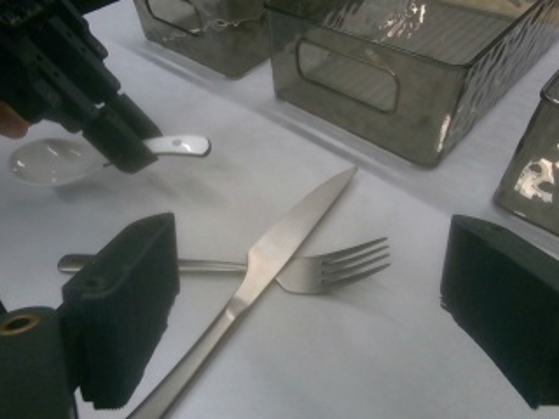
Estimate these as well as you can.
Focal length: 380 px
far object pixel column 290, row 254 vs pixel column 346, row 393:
pixel column 290, row 254
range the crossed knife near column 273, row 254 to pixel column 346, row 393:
83 millimetres
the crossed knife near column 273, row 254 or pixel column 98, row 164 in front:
the crossed knife near column 273, row 254
